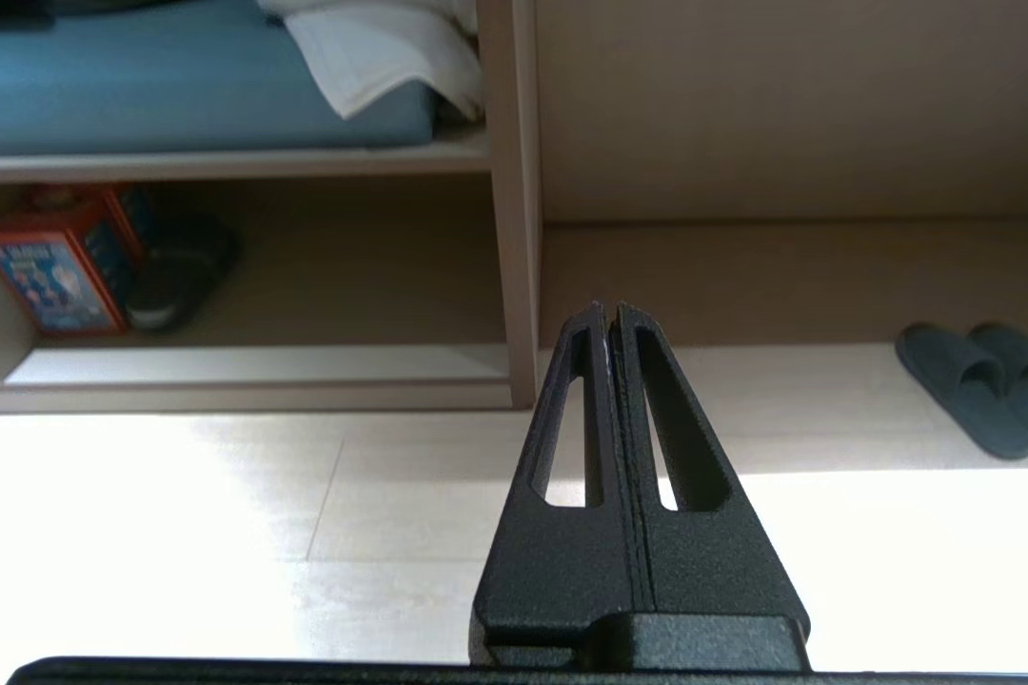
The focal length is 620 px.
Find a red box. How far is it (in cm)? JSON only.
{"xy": [54, 250], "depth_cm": 90.5}
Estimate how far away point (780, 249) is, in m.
1.25
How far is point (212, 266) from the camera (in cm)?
107.1
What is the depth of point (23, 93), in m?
0.67
